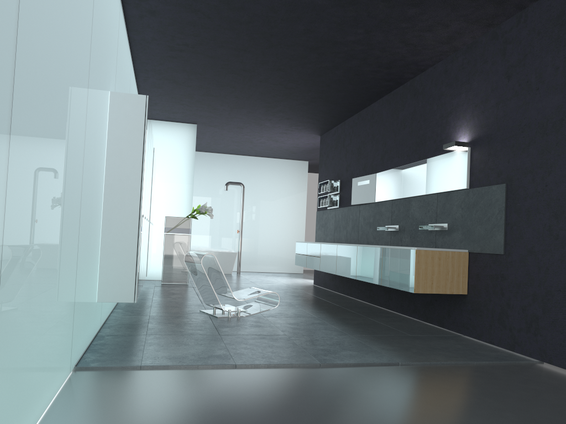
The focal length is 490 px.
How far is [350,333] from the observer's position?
19.6 feet

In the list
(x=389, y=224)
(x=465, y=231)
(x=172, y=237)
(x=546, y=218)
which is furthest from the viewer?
(x=172, y=237)

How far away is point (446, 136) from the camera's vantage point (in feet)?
22.3

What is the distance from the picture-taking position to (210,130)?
12.5m

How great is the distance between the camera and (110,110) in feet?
16.9

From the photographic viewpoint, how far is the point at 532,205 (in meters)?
5.15

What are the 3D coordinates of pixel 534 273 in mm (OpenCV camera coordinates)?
(2602, 522, 5075)

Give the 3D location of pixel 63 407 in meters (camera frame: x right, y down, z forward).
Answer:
(-1.37, 1.16, 3.07)

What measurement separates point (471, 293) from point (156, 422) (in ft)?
14.5

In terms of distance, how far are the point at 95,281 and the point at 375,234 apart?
5.35 meters

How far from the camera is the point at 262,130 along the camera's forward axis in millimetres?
12110

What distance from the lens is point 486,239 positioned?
582 cm

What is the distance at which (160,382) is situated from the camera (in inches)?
145

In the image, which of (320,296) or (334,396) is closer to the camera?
(334,396)

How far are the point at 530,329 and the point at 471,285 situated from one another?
1092 mm

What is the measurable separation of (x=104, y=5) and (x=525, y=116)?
4.42m

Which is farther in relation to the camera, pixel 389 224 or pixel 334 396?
pixel 389 224

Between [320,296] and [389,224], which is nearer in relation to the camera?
[389,224]

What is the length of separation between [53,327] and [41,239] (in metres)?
0.74

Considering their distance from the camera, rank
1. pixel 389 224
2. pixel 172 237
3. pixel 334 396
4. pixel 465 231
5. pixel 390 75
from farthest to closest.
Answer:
pixel 172 237
pixel 389 224
pixel 390 75
pixel 465 231
pixel 334 396

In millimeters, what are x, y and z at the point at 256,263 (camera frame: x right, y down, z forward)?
(-872, 1333, 15937)

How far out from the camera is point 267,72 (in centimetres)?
789

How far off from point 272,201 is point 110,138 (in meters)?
11.1
